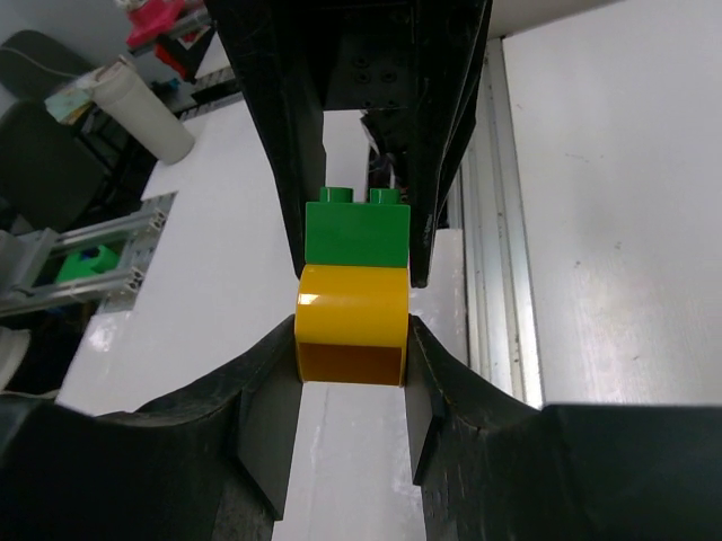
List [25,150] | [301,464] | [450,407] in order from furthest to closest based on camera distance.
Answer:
[25,150] → [301,464] → [450,407]

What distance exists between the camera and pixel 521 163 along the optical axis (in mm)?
525

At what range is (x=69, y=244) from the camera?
818 mm

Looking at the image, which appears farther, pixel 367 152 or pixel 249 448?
pixel 367 152

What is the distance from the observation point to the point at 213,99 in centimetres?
99.7

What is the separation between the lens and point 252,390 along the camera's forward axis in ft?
0.274

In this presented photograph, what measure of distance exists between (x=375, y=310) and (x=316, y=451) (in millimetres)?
364

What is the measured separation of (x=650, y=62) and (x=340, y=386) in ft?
1.727

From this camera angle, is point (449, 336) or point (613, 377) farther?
point (449, 336)

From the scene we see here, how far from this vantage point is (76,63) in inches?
94.55

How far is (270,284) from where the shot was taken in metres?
0.585

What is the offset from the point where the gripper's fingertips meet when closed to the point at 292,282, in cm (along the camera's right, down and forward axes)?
(-9.5, 0.0, 42.2)

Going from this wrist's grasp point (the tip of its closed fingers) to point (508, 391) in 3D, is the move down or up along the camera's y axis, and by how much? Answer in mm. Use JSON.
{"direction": "down", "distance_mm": 94}

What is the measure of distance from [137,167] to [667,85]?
103.70 inches

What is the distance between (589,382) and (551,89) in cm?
38.3

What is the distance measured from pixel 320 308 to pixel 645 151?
0.478 metres

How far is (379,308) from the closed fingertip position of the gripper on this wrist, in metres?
0.025

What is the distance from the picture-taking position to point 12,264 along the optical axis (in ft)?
2.590

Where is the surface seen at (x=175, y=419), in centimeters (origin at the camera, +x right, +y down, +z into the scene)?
(-2.8, 2.2, 6.3)

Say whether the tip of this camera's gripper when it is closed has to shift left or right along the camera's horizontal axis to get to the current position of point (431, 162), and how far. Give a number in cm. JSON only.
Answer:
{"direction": "right", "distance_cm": 2.4}

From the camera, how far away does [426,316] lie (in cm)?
46.7

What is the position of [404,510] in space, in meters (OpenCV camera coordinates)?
(0.029, 0.209, 0.378)

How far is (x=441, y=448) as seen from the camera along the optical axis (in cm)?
6.5

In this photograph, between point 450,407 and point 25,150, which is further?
point 25,150

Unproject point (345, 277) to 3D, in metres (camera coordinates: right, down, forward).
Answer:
(-0.008, 0.003, 0.133)

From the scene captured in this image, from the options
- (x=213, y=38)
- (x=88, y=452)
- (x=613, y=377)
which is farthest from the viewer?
(x=213, y=38)
